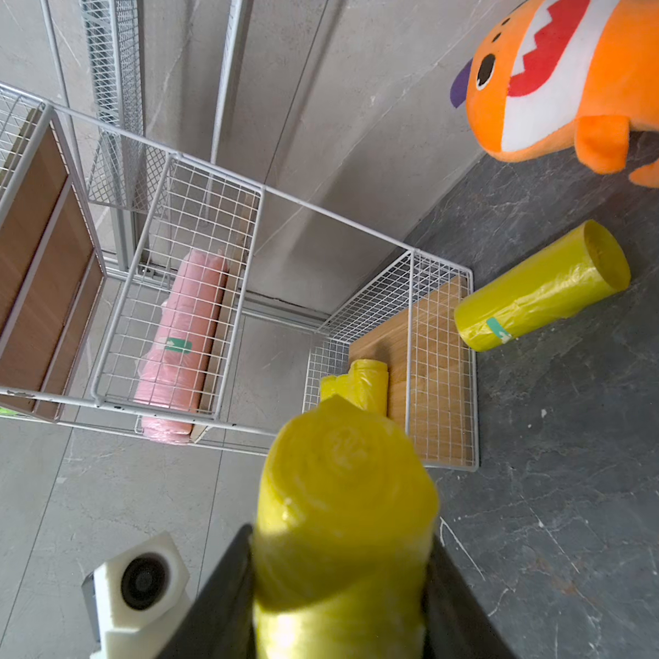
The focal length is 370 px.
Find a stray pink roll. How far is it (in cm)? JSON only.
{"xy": [171, 344], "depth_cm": 30.2}
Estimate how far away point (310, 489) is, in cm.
7.2
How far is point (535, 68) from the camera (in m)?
0.264
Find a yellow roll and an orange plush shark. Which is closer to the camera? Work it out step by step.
Yellow roll: pixel (347, 495), depth ≈ 7.2 cm
Orange plush shark: pixel (585, 72), depth ≈ 24.7 cm
Compare the depths: 7.2 < 24.7
Closer to the camera: yellow roll
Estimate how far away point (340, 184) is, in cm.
53.6
